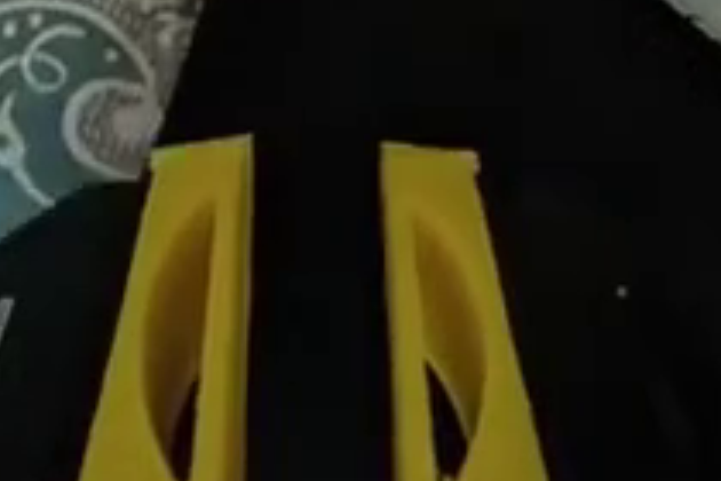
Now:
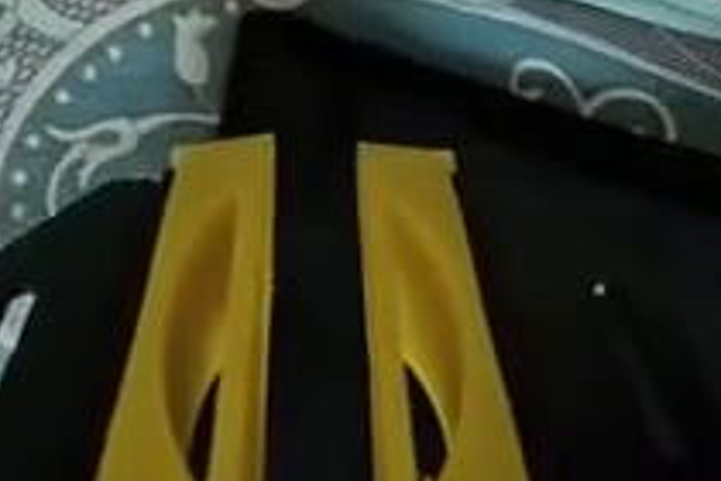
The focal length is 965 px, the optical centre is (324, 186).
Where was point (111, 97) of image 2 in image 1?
out of view
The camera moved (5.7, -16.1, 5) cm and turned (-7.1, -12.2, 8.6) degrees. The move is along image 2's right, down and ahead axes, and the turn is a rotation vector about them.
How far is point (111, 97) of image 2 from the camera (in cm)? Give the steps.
Same point in image 1: out of view, so can't triangulate
Depth: about 27.4 cm
